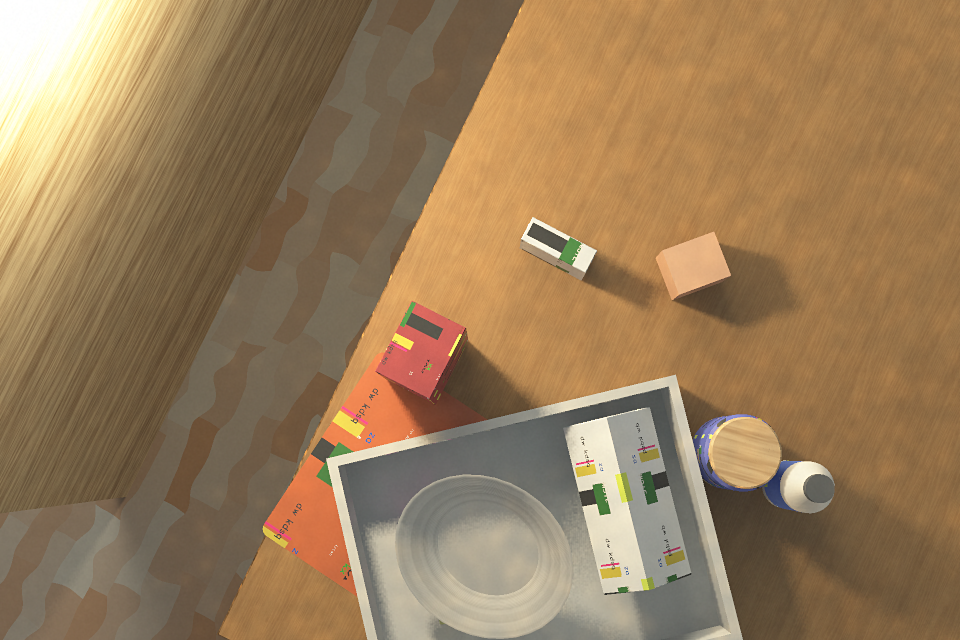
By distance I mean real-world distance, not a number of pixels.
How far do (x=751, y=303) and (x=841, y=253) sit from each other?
0.122 metres

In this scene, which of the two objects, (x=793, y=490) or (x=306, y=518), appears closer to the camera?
(x=793, y=490)

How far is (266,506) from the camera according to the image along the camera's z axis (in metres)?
2.325

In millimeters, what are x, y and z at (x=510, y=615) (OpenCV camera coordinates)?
(34, 326, 1514)

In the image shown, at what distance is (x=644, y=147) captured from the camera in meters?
1.629

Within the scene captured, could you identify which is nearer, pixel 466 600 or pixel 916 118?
pixel 466 600

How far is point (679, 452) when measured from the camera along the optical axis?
1567 millimetres

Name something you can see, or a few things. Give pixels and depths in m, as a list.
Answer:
- jar [737,452]: 1.467 m
- plate [484,556]: 1.508 m

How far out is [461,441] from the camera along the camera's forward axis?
1594 millimetres

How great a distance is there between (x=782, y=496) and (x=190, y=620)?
1199 mm

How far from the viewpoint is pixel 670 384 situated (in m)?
1.527

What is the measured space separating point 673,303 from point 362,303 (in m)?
0.861

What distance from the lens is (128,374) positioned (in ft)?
6.563

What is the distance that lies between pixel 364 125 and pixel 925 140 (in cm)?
106.0

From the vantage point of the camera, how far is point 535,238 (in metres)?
1.546

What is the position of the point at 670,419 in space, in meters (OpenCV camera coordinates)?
(0.219, 0.114, 1.577)

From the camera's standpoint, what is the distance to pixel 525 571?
4.920ft
